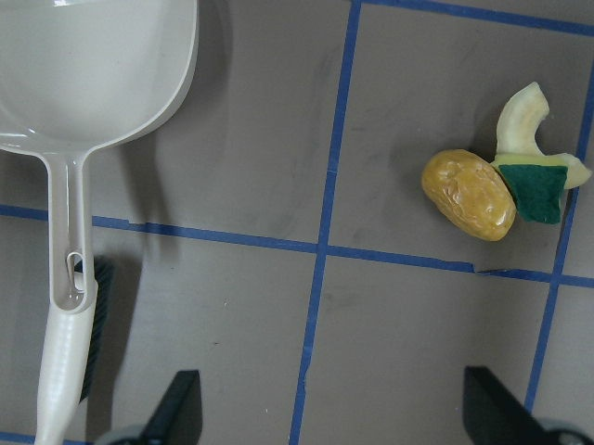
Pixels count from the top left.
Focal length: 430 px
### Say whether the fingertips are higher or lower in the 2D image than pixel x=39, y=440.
In the 2D image, the fingertips appear higher than pixel x=39, y=440.

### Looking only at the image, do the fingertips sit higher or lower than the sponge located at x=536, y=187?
The fingertips are lower in the image.

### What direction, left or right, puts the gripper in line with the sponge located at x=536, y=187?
Looks like right.

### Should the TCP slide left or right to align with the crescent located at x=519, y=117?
Should be right.

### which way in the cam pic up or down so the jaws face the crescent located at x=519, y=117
It has to go up to point at the crescent located at x=519, y=117.

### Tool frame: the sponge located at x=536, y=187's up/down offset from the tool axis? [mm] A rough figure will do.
Shift 67 millimetres up to line up.

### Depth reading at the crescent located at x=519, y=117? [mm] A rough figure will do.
I'd estimate 382 millimetres.

